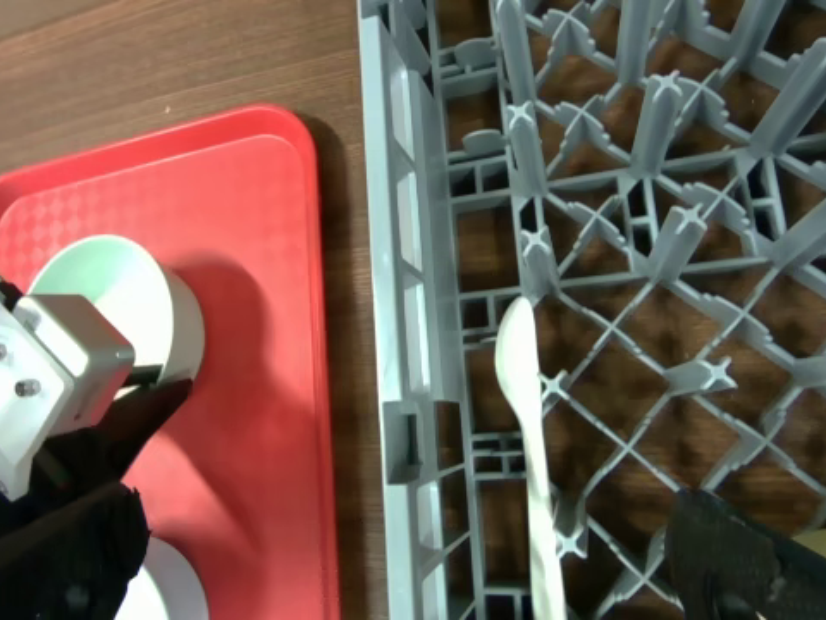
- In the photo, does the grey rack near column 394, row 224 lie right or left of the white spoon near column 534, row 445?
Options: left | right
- left
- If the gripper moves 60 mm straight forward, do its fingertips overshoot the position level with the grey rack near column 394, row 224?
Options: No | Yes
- No
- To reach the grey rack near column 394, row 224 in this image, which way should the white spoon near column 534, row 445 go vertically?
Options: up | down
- up
